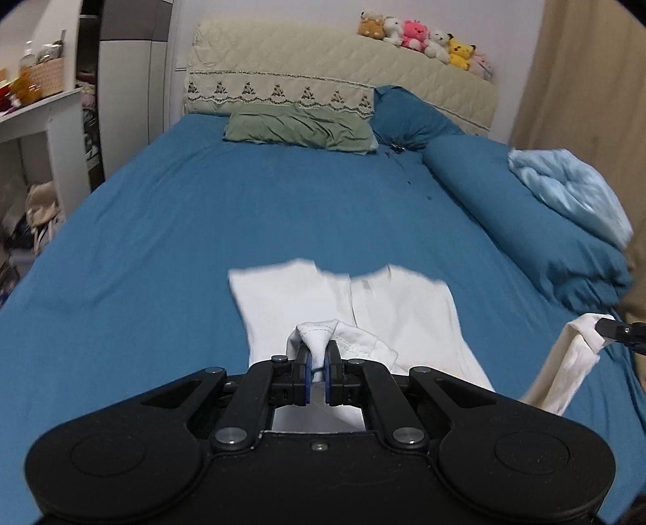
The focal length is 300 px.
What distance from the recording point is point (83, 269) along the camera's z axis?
415 millimetres

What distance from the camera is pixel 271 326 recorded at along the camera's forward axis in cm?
42.3

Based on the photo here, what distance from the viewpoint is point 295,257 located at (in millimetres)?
567

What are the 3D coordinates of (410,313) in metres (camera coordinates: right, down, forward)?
(0.156, 0.051, 0.485)

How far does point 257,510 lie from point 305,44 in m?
1.591

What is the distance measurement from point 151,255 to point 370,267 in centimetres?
41.8

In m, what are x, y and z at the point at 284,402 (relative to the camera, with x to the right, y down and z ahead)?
(-0.012, 0.042, 0.101)

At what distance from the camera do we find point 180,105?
125.4 cm

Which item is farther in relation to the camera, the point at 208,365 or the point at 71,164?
the point at 71,164

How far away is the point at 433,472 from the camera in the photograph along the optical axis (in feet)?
0.159

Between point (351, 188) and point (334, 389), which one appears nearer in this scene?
point (334, 389)

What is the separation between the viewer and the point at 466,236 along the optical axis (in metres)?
0.757

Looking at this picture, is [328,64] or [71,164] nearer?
[71,164]

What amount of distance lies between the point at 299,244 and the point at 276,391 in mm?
515

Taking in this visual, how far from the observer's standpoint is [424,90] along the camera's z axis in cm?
130.7

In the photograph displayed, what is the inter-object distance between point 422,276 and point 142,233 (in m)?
0.578

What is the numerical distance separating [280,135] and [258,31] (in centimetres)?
63.8

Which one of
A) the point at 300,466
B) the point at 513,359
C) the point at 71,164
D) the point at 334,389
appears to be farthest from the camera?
the point at 71,164

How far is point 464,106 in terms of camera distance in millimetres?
1374

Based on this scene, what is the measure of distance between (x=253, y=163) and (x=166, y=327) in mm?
667

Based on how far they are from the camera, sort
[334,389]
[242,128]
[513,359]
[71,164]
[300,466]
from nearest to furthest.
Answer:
[300,466], [334,389], [513,359], [71,164], [242,128]

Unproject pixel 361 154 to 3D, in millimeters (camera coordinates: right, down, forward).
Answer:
(182, -525, 1138)

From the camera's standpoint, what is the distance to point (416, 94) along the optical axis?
51.82 inches
